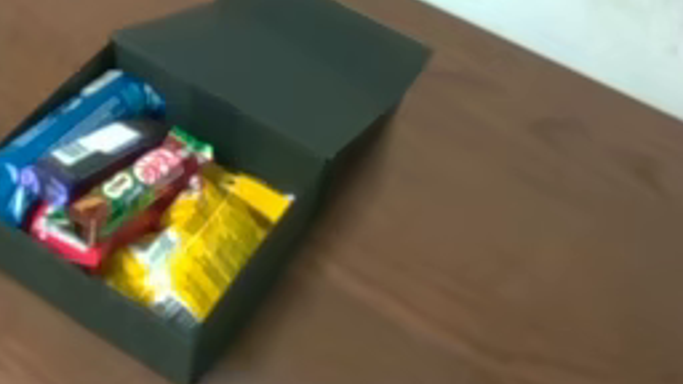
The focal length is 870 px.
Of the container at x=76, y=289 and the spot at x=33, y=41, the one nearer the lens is the container at x=76, y=289.
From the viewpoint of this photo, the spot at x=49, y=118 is 59.6 cm away.
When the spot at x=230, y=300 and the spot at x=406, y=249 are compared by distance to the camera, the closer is the spot at x=230, y=300.
